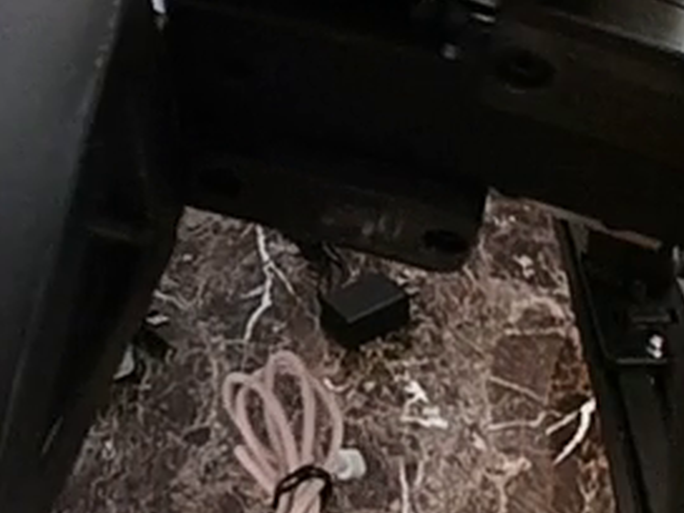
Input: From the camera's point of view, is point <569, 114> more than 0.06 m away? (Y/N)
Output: Y
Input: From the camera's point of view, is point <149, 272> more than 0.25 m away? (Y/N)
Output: N
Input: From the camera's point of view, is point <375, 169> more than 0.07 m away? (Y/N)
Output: Y
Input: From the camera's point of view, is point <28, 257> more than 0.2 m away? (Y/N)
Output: N
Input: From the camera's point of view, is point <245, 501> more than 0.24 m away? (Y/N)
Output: Y
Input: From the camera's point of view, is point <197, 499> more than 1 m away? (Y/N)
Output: N
